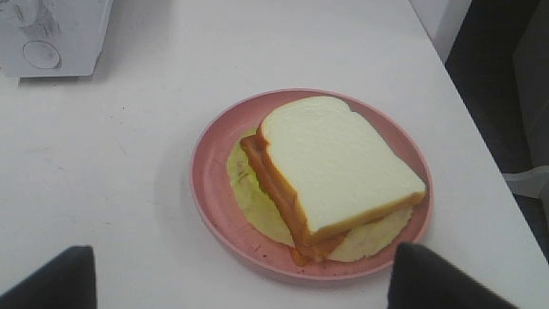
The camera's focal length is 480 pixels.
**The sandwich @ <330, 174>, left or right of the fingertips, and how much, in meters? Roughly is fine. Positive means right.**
0.08

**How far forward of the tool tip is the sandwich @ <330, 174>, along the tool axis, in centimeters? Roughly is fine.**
25

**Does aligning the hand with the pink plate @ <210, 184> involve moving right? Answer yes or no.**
No

